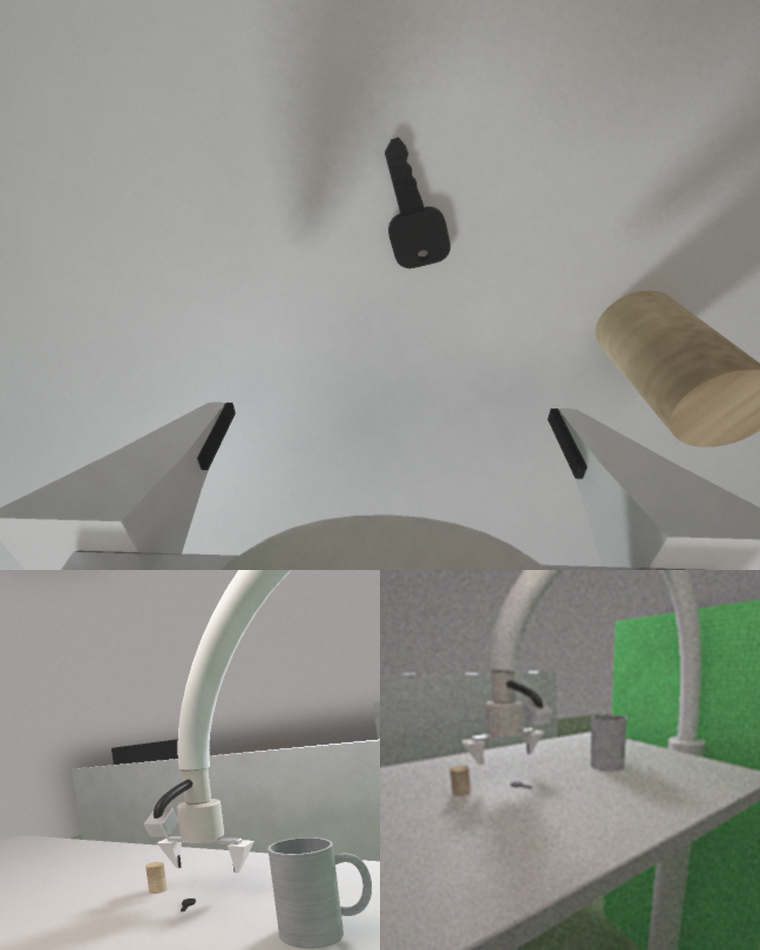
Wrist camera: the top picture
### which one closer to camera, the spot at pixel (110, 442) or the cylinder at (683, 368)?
It looks like the cylinder at (683, 368) is nearer.

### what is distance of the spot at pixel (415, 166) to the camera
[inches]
Close to 4.6 in.

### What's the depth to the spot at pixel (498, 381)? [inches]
I'd estimate 6.3 in.

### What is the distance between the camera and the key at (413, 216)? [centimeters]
12.2 cm, roughly.

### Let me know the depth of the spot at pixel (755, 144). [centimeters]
I'd estimate 11.4 cm.

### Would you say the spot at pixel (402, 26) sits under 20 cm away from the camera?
yes

